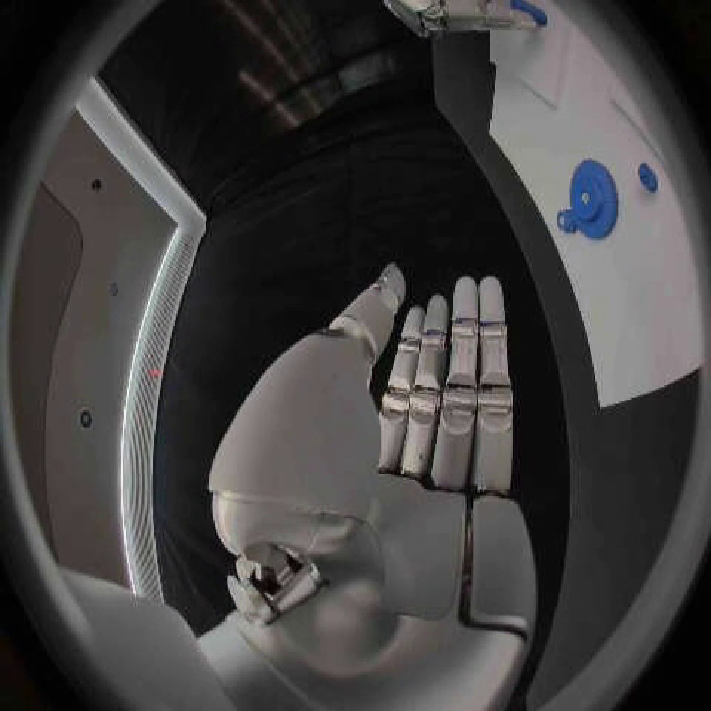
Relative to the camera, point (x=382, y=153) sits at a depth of seven hundred eighty-two millimetres.
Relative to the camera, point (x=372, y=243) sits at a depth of six hundred eighty-nine millimetres.
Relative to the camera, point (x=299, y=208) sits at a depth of eight hundred sixty-two millimetres.
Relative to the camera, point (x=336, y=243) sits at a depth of seven hundred thirty-nine millimetres.
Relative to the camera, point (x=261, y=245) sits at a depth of eight hundred ninety-one millimetres.
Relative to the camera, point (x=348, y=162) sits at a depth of eight hundred thirty-three millimetres.
